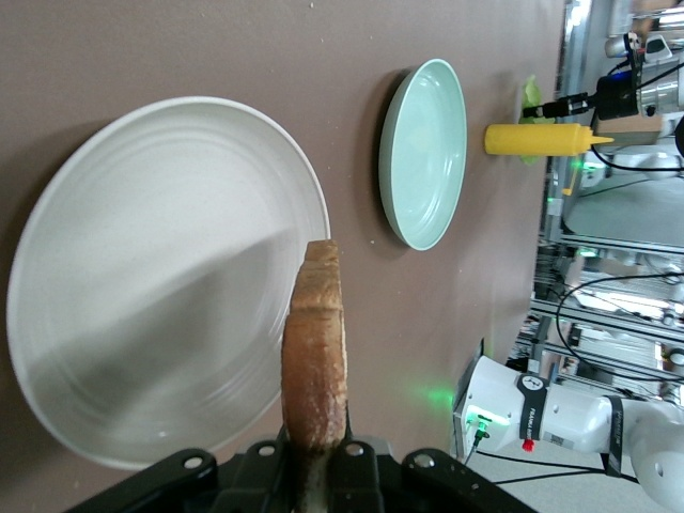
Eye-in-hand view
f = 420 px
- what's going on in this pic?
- A black gripper is holding a slice of bread by a large white plate on a brown table, with a mint green dish, a yellow squeeze bottle and robot arms beyond.
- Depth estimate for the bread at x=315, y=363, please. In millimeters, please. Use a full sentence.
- The estimated depth of the bread at x=315, y=363 from the camera is 118 mm.
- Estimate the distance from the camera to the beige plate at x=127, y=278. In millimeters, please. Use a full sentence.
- The z-distance from the camera to the beige plate at x=127, y=278 is 207 mm.
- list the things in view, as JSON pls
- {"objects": ["white plate", "mint green oval dish", "slice of bread", "yellow squeeze bottle", "green leafy item", "black gripper", "white robot arm", "brown table", "black cables"]}
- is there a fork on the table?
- no, no fork in view
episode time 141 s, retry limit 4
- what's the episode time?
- The episode time is 141 s.
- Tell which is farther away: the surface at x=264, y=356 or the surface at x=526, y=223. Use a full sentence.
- Checking the surface at x=264, y=356 against the surface at x=526, y=223, the farther from the camera turns out to be the surface at x=526, y=223.
